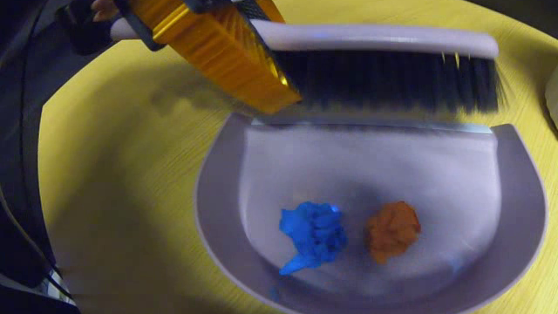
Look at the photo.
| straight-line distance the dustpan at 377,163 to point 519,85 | 8.4 in. |
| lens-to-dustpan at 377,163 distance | 6.9 in. |
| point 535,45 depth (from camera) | 10.2 in. |
